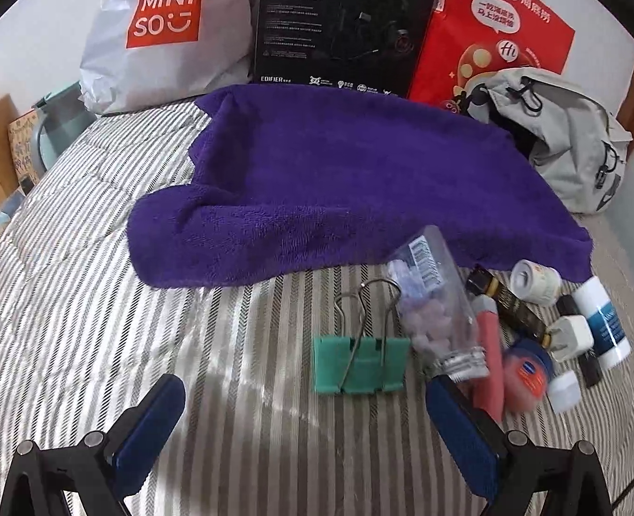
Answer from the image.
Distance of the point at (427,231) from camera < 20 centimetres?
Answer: Yes
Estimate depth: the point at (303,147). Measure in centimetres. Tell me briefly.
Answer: 23.6 centimetres from the camera.
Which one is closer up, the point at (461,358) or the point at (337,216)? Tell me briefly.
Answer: Going with the point at (461,358).
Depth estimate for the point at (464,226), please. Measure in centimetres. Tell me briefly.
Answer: Looks like 15.1 centimetres.
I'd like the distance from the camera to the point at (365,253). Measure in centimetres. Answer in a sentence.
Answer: That's 15.5 centimetres.
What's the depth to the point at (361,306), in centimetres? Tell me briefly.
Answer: 15.1 centimetres from the camera.
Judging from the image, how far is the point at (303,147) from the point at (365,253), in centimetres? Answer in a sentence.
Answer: They're about 12.9 centimetres apart.
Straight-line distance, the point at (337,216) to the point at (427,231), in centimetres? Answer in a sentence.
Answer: I get 4.8 centimetres.
